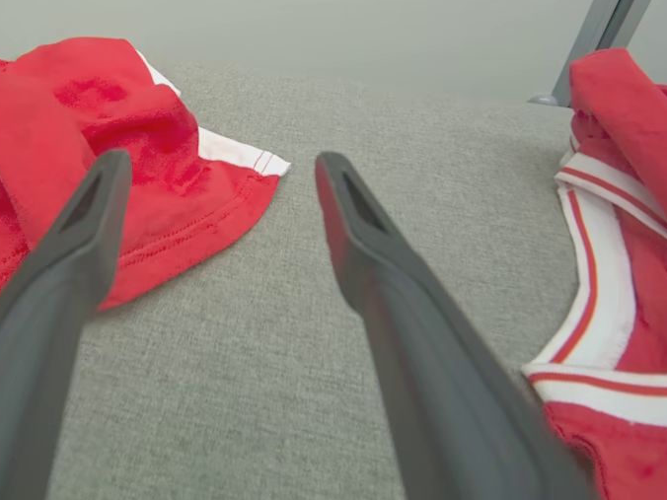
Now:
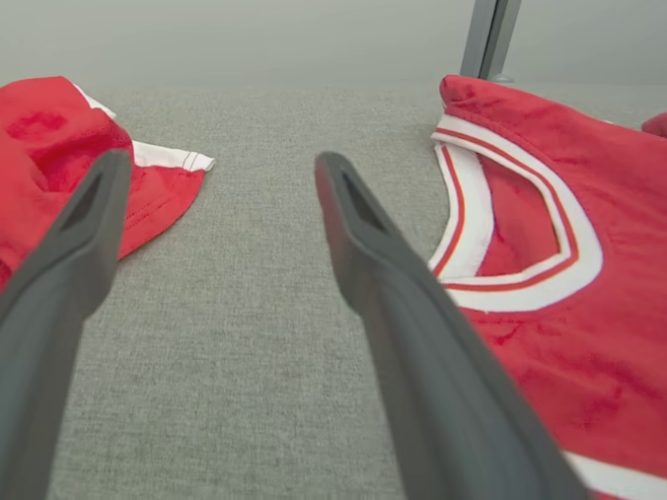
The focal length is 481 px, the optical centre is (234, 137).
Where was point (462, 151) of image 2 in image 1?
[594, 199]
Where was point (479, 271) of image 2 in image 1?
[618, 365]
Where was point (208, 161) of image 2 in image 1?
[284, 165]
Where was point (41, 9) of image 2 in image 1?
out of view
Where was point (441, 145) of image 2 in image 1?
[568, 188]
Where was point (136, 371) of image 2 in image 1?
[183, 430]
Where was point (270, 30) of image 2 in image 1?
[347, 16]
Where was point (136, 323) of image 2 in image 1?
[187, 364]
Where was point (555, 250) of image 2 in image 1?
out of view
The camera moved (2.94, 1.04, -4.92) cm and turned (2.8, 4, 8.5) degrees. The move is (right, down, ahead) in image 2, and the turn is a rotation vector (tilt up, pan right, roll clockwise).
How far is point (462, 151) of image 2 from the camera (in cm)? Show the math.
In image 1: (594, 199)
Lens distortion: too large to triangulate
Depth by eye: about 31.2 cm
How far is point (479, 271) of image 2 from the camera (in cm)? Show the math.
In image 1: (618, 365)
Lens distortion: too large to triangulate
Depth by eye: about 23.3 cm
